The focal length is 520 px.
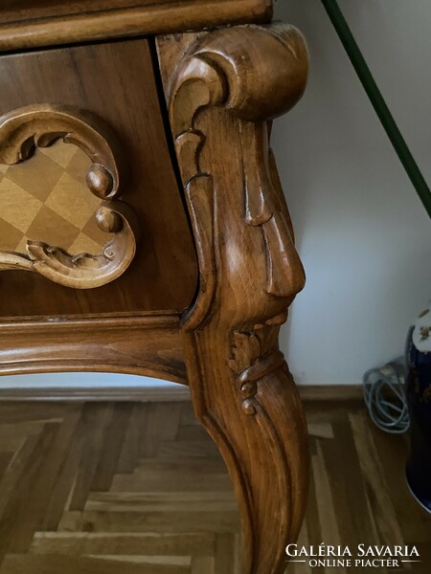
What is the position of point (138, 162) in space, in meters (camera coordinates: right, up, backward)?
(-0.05, 0.09, -0.36)

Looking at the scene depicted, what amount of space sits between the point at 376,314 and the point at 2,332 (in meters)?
0.79

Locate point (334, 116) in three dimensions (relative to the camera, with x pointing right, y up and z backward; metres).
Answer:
(0.20, 0.29, -0.88)

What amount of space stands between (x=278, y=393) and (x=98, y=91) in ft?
0.90

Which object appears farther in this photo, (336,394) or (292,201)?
(336,394)

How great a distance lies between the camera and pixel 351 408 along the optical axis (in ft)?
3.70

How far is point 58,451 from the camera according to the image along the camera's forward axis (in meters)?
1.09

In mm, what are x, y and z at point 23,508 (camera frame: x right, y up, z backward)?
(-355, -410, -965)

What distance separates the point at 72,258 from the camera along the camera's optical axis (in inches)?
15.8

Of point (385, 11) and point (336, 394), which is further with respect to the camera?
point (336, 394)

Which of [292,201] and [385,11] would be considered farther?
[292,201]

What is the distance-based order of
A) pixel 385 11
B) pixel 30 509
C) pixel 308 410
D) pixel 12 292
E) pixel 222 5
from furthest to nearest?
1. pixel 308 410
2. pixel 30 509
3. pixel 385 11
4. pixel 12 292
5. pixel 222 5

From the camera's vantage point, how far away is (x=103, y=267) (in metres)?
0.40

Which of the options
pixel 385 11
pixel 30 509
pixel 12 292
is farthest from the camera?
pixel 30 509

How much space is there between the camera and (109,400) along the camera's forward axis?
3.96ft

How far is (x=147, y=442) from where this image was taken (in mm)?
1094

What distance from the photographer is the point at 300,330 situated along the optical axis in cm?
109

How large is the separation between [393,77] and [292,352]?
1.85 feet

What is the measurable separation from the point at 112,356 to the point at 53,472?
2.26 feet

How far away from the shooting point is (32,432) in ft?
3.76

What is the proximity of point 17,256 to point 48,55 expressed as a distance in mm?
152

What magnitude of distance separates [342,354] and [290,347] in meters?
0.11

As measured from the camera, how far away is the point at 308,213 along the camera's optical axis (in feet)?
3.19
